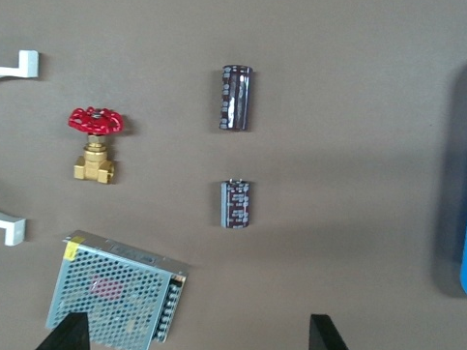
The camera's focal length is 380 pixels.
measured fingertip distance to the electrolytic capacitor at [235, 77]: 260 mm
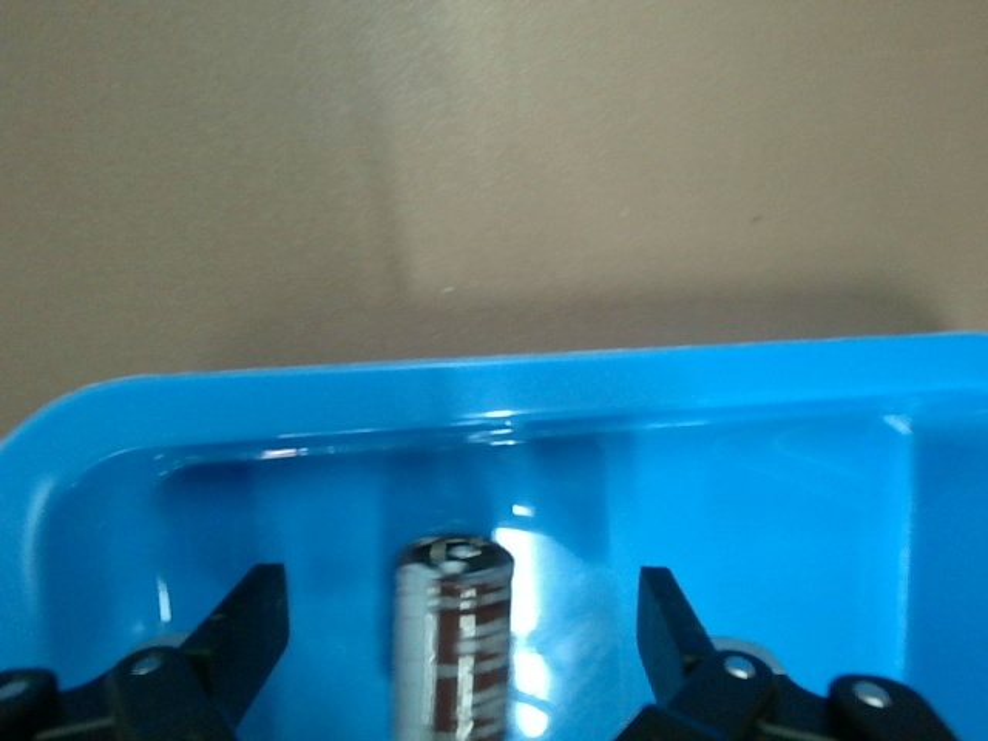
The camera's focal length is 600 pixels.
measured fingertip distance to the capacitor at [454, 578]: 36 mm
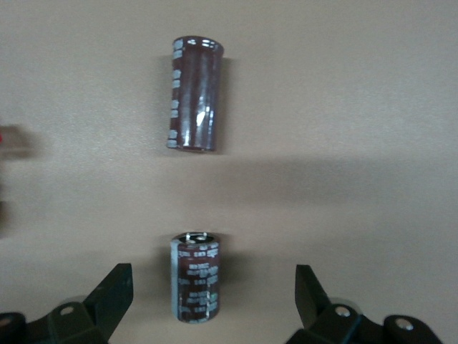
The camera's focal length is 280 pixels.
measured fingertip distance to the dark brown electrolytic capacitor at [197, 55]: 128 mm
